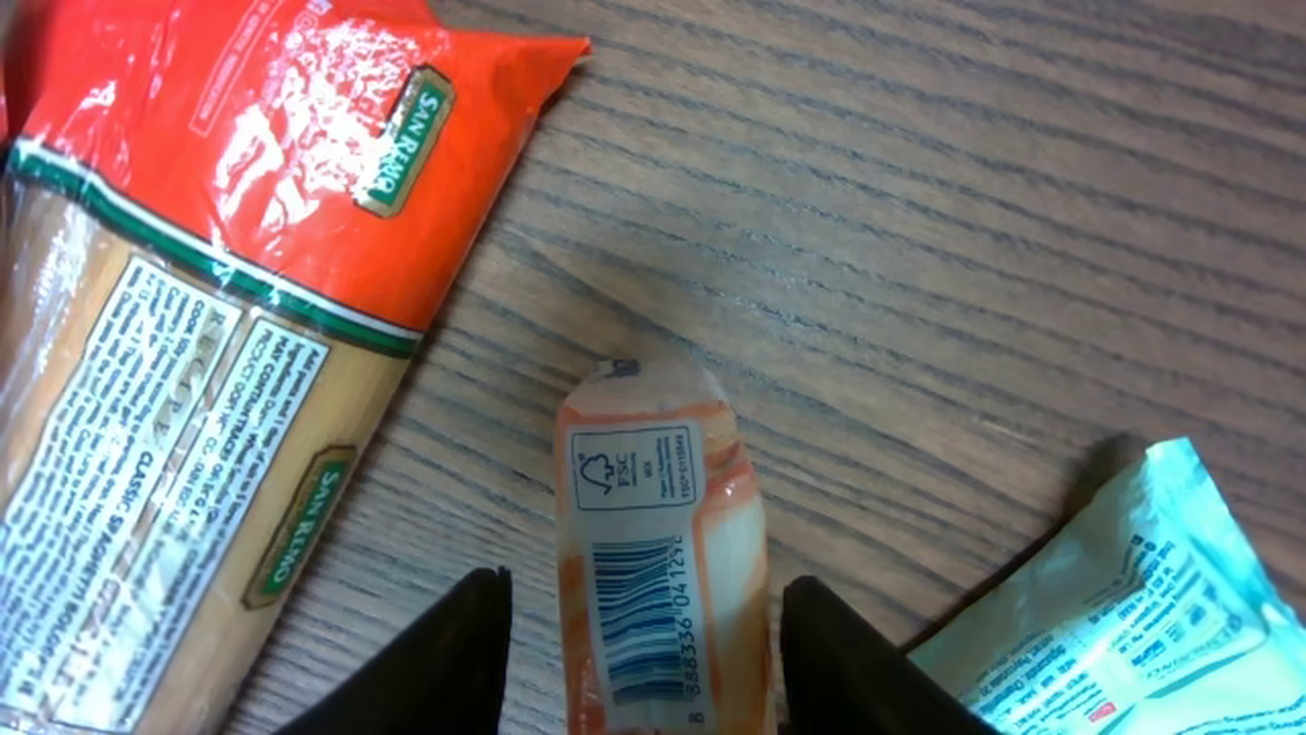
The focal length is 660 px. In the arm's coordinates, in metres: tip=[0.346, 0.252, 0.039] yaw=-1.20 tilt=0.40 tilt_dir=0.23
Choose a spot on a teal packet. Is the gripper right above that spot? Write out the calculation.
Teal packet: at (1143, 593)
Spot straight below the gripper: (645, 608)
Gap right in the picture ≈ 0.088 m
Gap up in the picture ≈ -0.005 m (measured in the arm's xy plane; from this camera angle, the point appears above the landing spot)
Picture right, in the arm's axes = (cos(yaw), sin(yaw)) = (cos(-1.20), sin(-1.20)) = (0.362, -0.932)
Picture up, in the arm's axes = (-sin(yaw), cos(yaw)) = (0.932, 0.362)
Move = gap right * picture right + gap up * picture up = 0.088 * (0.362, -0.932) + (-0.005) * (0.932, 0.362) = (0.027, -0.084) m
Target = tip + move = (0.346, 0.252) + (0.027, -0.084) = (0.373, 0.168) m
Distance to move = sqrt(0.027^2 + (-0.084)^2) = 0.088 m
Lined up (within 0.02 m)? 0.088 >= 0.02, so no
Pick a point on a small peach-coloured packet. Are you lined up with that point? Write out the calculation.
Small peach-coloured packet: at (664, 470)
Spot straight below the gripper: (645, 608)
Gap right in the picture ≈ 0.002 m
Gap up in the picture ≈ 0.021 m
Picture right, in the arm's axes = (cos(yaw), sin(yaw)) = (cos(-1.20), sin(-1.20)) = (0.362, -0.932)
Picture up, in the arm's axes = (-sin(yaw), cos(yaw)) = (0.932, 0.362)
Move = gap right * picture right + gap up * picture up = 0.002 * (0.362, -0.932) + 0.021 * (0.932, 0.362) = (0.020, 0.006) m
Target = tip + move = (0.346, 0.252) + (0.020, 0.006) = (0.366, 0.258) m
Distance to move = sqrt(0.020^2 + 0.006^2) = 0.021 m
Lined up (within 0.02 m)? 0.021 >= 0.02, so no
